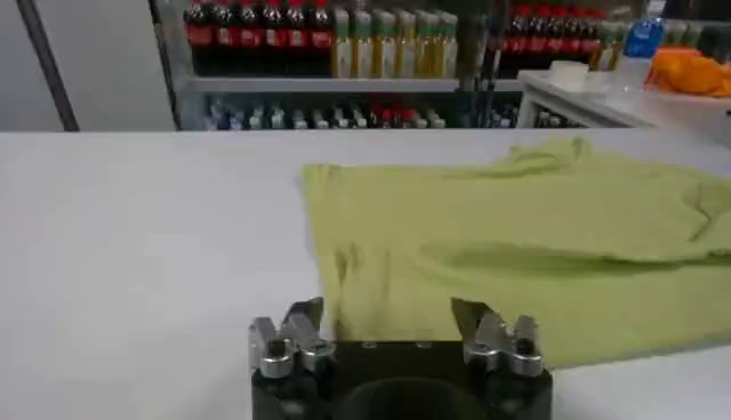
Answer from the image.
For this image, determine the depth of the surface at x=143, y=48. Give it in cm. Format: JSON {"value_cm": 157.6}
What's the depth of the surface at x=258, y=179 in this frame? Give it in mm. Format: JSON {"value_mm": 434}
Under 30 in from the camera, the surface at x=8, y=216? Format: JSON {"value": true}
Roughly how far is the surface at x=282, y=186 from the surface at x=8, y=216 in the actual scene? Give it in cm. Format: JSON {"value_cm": 25.1}
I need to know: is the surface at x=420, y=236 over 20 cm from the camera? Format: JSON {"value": true}
